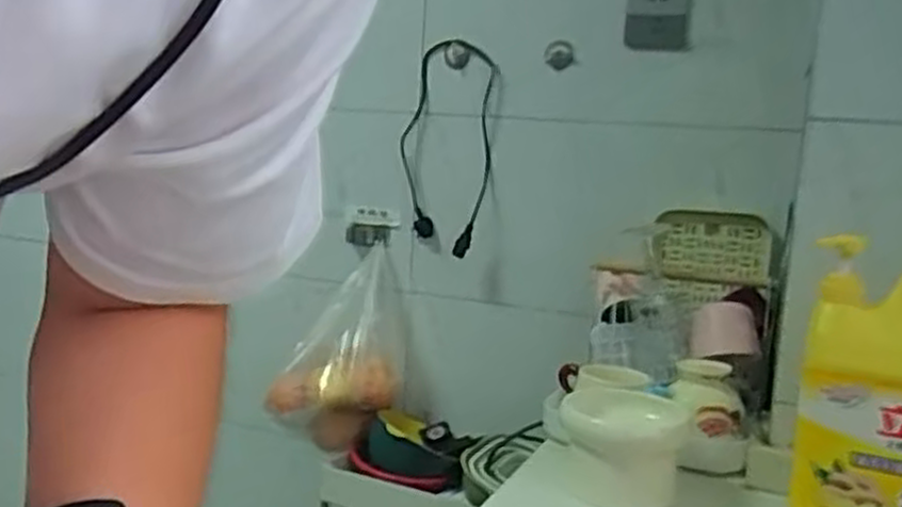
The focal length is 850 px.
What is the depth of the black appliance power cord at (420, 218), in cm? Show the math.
Edge pixels: (468, 41), (451, 254)
Physical span ≈ 37.2 cm
Span in pixels = sqrt((468 - 451)^2 + (254 - 41)^2) = 214 px
Depth = focal length * physical span / span in pixels = 850 * 37.2 / 214 = 147.8 cm
